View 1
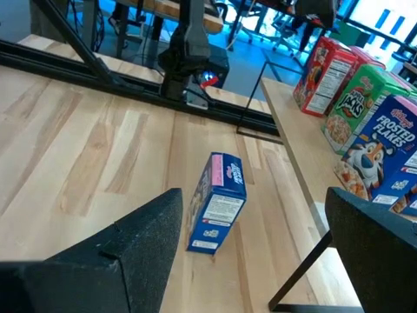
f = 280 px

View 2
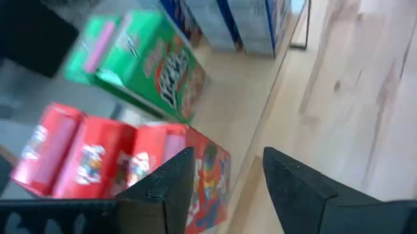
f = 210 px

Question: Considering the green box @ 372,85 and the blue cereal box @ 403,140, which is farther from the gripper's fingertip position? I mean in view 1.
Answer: The green box

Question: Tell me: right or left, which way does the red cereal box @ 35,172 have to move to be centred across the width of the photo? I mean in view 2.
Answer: Right

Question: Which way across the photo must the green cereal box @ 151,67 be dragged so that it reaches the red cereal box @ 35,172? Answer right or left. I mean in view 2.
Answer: Left

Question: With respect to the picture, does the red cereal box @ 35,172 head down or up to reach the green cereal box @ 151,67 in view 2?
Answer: Up

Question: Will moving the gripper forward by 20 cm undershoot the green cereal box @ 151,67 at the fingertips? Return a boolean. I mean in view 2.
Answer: False

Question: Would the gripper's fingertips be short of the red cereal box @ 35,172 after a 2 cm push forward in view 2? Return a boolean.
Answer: True

